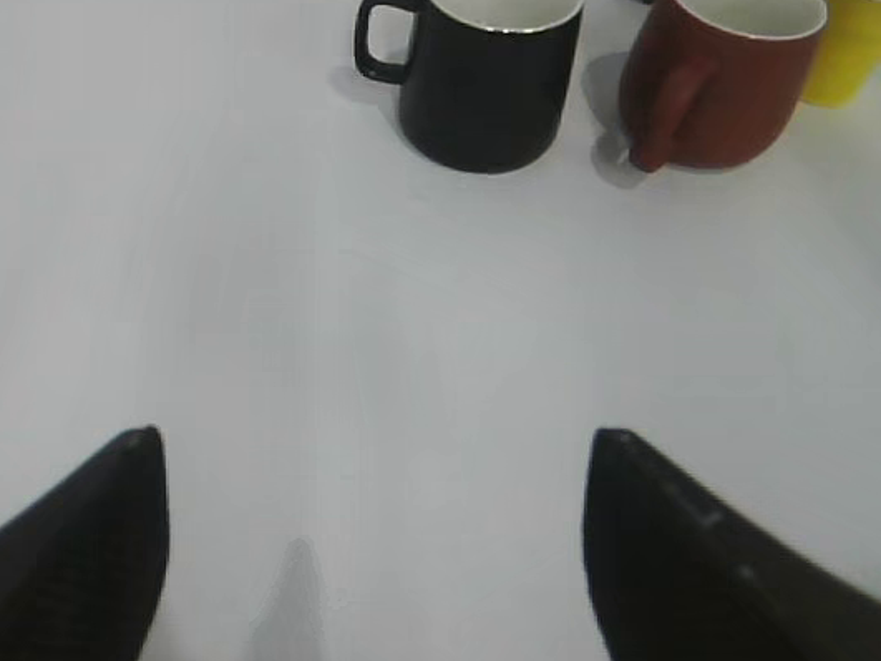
Q: teleop check: sideways distance from claw to the black cup at (496, 12) in cm?
A: Right by 7.2 cm.
Q: teleop check: sideways distance from claw to the reddish-brown mug in cm?
A: Right by 17.1 cm.
Q: Determine the axial distance between the fingertips and the reddish-brown mug. (in cm)
A: 30.9 cm.
Q: How far must the jaws travel forward to reach the level of the black cup at (496, 12) in cm?
A: 36.9 cm.
